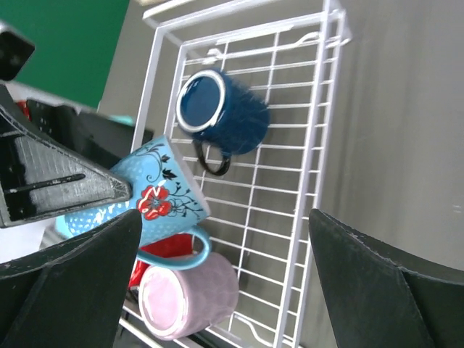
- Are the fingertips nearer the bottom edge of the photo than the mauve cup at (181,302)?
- no
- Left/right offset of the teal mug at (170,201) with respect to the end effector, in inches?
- left 1.7 inches
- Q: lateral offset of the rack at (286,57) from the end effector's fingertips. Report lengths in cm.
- right 8.4 centimetres
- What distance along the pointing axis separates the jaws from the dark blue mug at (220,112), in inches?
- approximately 6.4 inches
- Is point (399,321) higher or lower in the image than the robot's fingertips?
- lower
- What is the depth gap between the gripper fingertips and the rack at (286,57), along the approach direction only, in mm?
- approximately 317 millimetres
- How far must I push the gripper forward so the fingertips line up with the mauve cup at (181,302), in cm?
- approximately 0.7 centimetres
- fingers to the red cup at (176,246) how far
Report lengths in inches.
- approximately 9.8 inches
